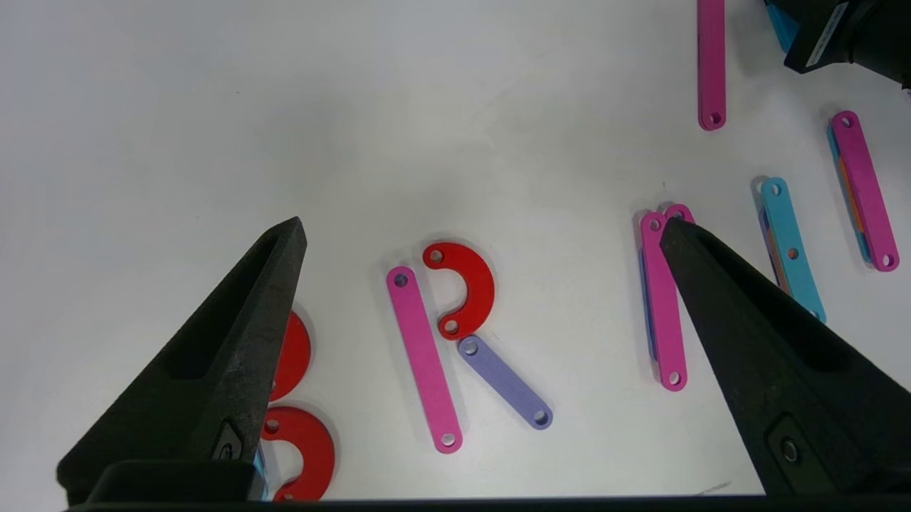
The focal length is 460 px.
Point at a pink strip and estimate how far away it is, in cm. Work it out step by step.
Position in the image: (441, 417)
Edge pixels: (396, 267), (452, 452)
Apparent size = √((452 − 396)² + (452 − 267)²) = 193 px
Physical size ≈ 13.2 cm
Depth = focal length × physical size / apparent size = 460 × 13.2 / 193 = 31.5 cm
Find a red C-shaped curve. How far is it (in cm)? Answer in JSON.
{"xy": [447, 254], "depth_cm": 32.5}
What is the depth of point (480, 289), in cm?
32.3
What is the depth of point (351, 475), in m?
0.32
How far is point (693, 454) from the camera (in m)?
0.34
